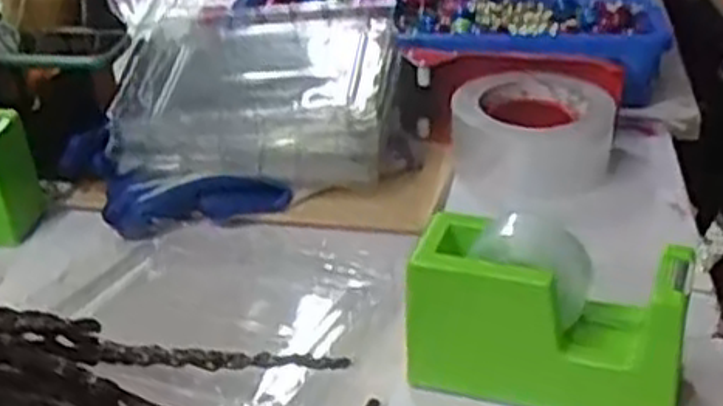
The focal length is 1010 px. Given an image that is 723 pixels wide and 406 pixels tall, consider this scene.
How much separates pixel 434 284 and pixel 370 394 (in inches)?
2.71

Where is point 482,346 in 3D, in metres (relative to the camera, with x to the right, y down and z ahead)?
(0.057, 0.067, 0.469)

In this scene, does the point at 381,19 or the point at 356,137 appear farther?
the point at 381,19

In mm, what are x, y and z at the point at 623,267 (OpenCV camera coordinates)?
(175, 43, 668)

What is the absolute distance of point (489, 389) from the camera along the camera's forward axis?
0.48 metres

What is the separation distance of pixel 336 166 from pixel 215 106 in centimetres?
9.0

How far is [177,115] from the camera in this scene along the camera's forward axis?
2.192 feet

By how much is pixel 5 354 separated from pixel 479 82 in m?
0.45

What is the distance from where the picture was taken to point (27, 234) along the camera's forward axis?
659 millimetres

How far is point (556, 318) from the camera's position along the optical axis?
45.5 cm

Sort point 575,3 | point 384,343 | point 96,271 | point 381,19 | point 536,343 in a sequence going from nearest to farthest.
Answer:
point 536,343, point 384,343, point 96,271, point 381,19, point 575,3

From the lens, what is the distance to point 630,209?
2.148 ft

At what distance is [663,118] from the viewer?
76.3 cm

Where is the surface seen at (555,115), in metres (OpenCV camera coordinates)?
(0.136, -0.061, 0.704)

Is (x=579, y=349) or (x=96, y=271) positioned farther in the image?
(x=96, y=271)

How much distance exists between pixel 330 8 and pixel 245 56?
0.08 meters

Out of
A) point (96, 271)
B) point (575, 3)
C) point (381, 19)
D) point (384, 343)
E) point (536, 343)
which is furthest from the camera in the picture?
point (575, 3)

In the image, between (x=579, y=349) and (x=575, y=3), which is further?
(x=575, y=3)

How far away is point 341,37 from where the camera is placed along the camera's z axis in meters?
0.75

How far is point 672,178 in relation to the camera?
68.2 cm

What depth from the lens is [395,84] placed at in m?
0.74

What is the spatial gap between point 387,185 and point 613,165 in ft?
0.54

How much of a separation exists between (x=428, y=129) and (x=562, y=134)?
11.2 cm
